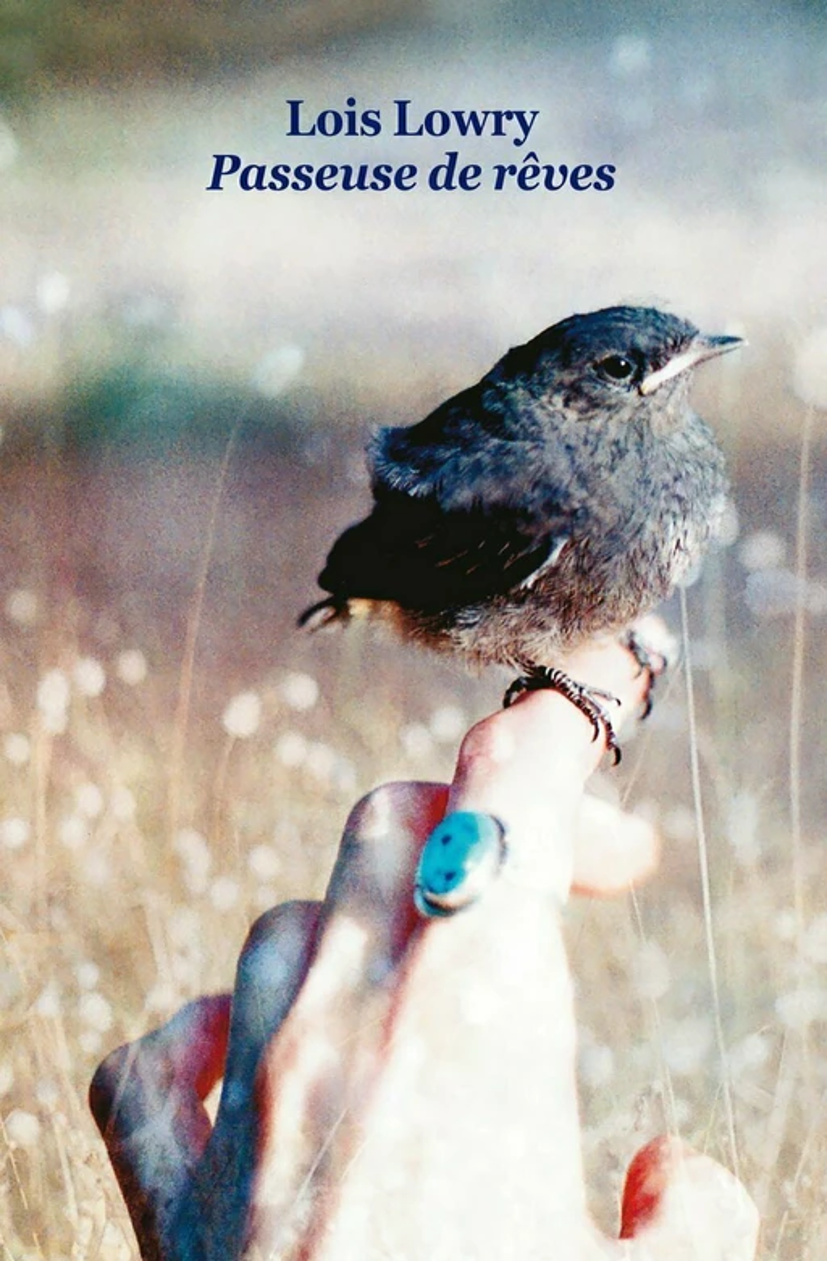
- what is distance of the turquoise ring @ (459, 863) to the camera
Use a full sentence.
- Relative to the camera, the turquoise ring @ (459, 863) sits at a depth of 29.8 cm.
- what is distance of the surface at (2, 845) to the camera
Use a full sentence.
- Relative to the camera, the surface at (2, 845) sits at a depth of 33.4 cm.
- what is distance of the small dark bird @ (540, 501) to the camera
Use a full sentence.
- Relative to the camera, the small dark bird @ (540, 501) sits at a depth of 33.5 cm.
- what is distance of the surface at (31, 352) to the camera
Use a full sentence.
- Relative to the camera, the surface at (31, 352) sits at a depth of 34.2 cm.
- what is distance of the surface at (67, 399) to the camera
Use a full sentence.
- Relative to the camera, the surface at (67, 399) sits at a depth of 34.1 cm.
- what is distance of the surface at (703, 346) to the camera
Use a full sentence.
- Relative to the camera, the surface at (703, 346) sits at a depth of 32.3 cm.
